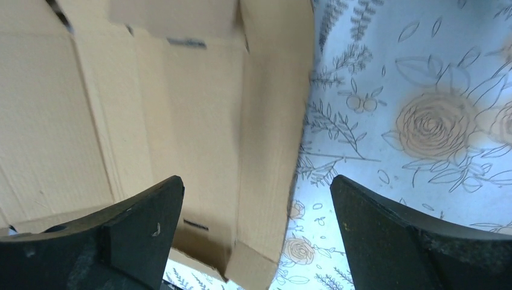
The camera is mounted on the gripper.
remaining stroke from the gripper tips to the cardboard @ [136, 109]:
85 mm
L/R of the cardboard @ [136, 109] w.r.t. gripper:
left
